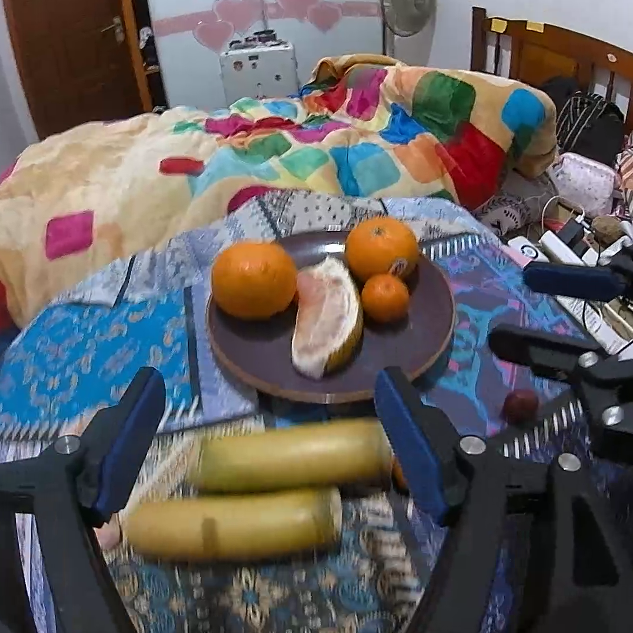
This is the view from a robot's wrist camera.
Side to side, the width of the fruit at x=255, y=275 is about 63 millimeters.
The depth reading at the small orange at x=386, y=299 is 253 millimeters.
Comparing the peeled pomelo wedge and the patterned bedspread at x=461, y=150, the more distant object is the patterned bedspread.
